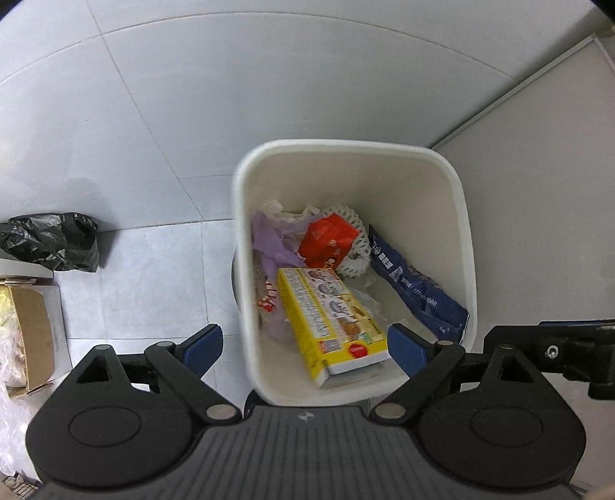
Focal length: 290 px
Along the camera's viewing axis, the surface at [368, 92] is 22 cm out.
Along the camera's viewing axis, the surface at [514, 185] is 21 cm out.
From the lens, the surface at [428, 256] is about 27 cm away.
The distance between the camera and the surface at [401, 95] comes out to 22 cm.
The picture puts the surface at [132, 76] at a depth of 16 cm.
The estimated depth of the surface at [438, 90] from the camera is 21 cm.
The estimated distance from the surface at [132, 76] to the surface at [202, 90] is 7 cm.
